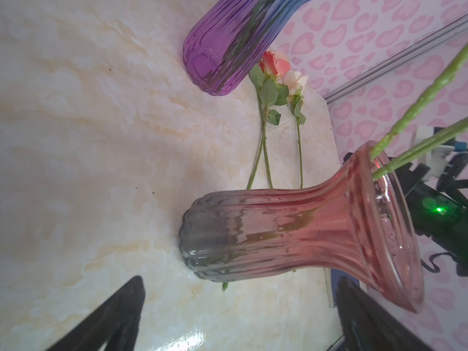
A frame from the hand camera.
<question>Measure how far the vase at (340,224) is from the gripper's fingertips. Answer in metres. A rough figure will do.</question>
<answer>0.07 m from the fingertips.</answer>
